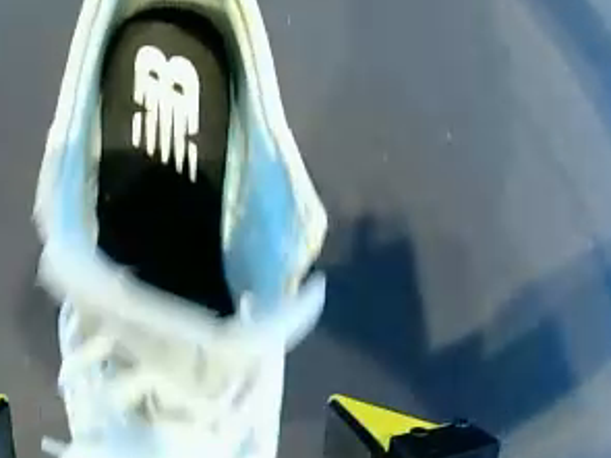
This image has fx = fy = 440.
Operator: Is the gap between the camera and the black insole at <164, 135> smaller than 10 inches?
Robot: Yes
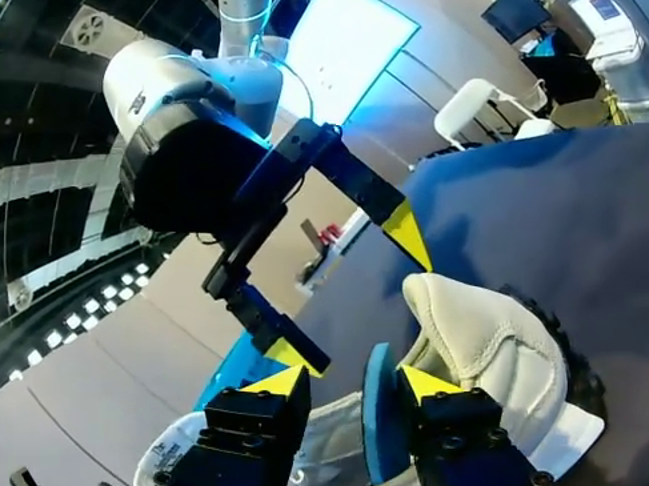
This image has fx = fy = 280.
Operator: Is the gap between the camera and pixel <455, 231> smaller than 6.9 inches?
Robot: No
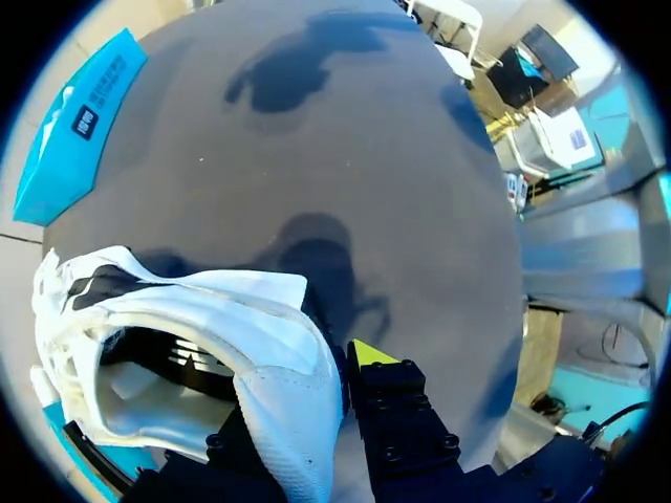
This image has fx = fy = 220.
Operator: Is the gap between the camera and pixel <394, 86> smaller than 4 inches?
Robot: No
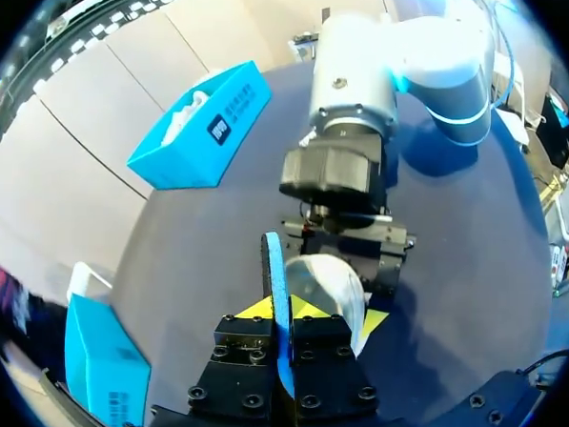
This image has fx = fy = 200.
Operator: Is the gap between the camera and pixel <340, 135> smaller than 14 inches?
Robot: Yes
